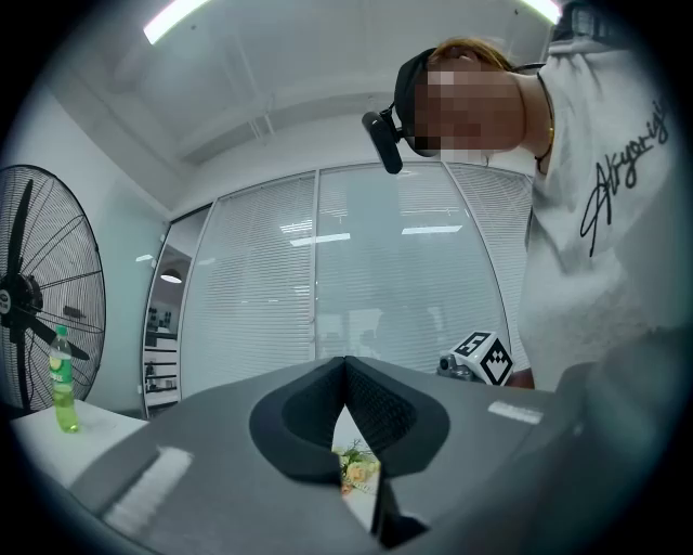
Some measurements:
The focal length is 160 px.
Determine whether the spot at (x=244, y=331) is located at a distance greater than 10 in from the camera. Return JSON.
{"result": true}
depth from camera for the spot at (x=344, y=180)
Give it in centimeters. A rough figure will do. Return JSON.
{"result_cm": 119}
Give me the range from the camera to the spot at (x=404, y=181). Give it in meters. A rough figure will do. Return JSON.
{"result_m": 1.12}
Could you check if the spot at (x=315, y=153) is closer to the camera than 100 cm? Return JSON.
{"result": false}
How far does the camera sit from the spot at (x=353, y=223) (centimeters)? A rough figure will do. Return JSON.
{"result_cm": 103}
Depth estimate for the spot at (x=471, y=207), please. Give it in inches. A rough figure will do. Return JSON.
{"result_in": 39}
